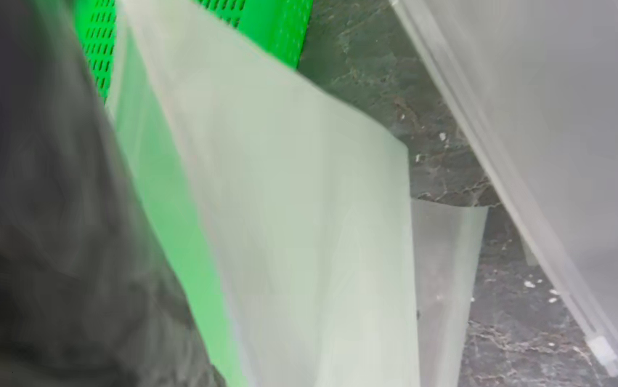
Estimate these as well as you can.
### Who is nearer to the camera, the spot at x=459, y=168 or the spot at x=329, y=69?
the spot at x=459, y=168

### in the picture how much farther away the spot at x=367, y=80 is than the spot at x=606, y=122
3.2in

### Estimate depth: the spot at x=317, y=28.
11.6in

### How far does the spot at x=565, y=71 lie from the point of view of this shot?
7.6in

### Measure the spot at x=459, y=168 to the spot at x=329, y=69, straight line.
3.6in

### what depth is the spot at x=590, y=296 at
7.9in

